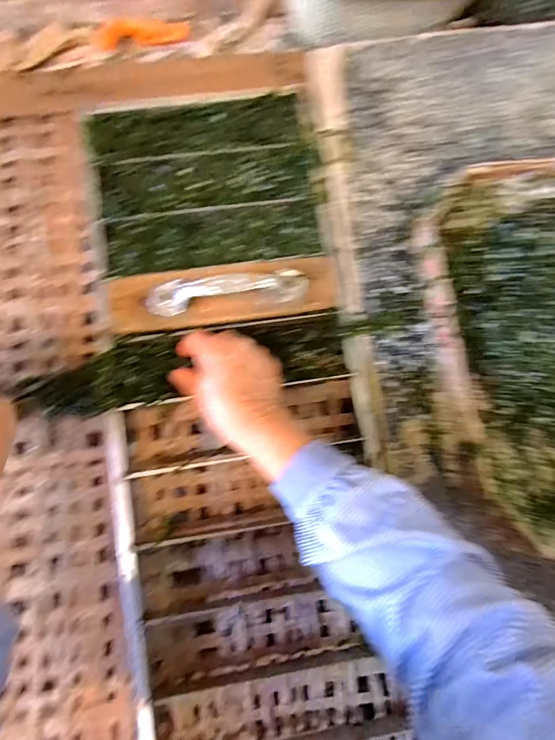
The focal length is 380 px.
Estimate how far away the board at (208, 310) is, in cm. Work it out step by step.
Opposite edges: (107, 308), (336, 280)
True span ~ 22.3 cm
Apparent span = sqrt((336 - 107)**2 + (308 - 280)**2) = 231 px
Distance = focal length * true span / apparent span = 380 * 22.3 / 231 = 36.7 cm
